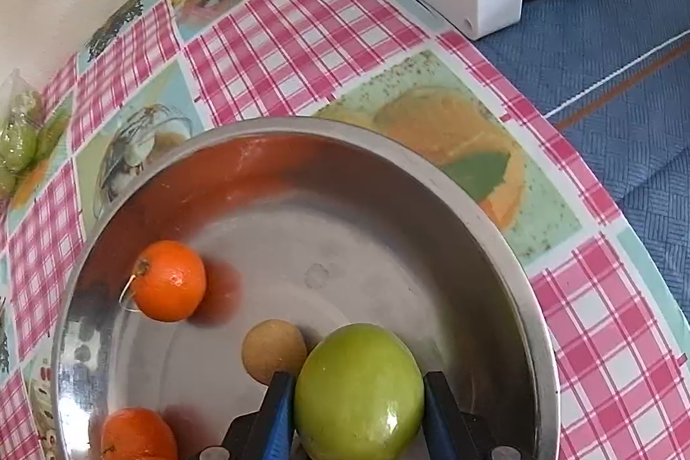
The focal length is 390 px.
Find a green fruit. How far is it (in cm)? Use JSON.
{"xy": [357, 403], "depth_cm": 9.9}
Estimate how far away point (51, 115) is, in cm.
29.8
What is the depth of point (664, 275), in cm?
12.1
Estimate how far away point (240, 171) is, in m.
0.166
